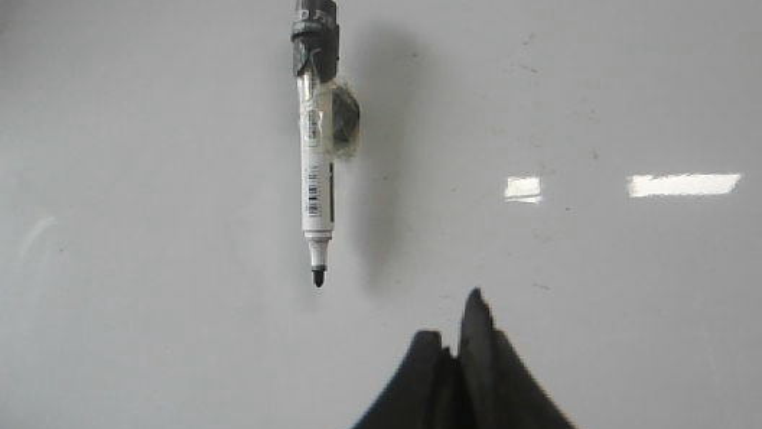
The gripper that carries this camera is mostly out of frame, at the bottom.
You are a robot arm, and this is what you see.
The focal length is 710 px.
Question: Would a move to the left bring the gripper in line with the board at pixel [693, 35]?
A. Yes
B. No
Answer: B

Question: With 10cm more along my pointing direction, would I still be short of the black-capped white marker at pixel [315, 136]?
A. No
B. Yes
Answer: B

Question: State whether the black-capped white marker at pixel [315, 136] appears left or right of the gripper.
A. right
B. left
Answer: B

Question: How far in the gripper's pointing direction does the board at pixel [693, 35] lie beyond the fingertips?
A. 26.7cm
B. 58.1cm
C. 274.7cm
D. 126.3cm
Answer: A

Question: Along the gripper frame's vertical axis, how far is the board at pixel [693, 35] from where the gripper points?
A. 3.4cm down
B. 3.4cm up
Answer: B

